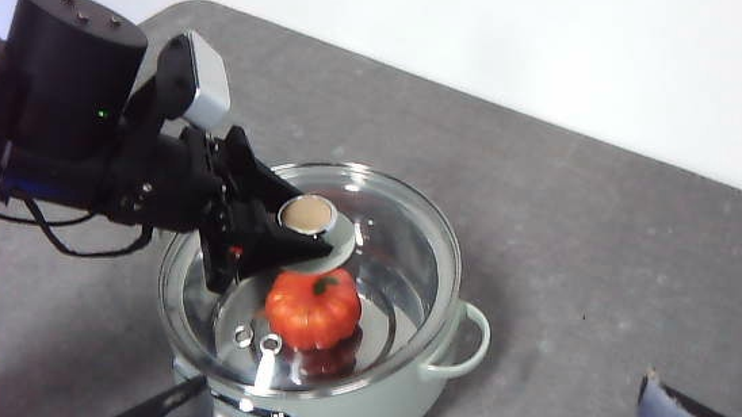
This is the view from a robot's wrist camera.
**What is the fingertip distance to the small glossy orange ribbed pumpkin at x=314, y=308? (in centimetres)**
38.2

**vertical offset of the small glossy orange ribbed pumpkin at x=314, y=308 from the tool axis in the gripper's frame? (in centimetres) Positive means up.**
-13.6

